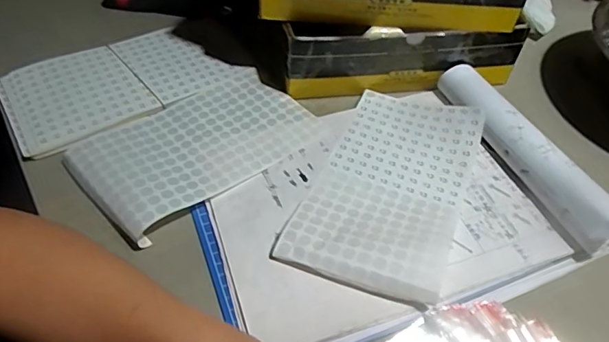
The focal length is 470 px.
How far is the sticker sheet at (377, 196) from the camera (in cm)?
40.4
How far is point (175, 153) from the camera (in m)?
0.428
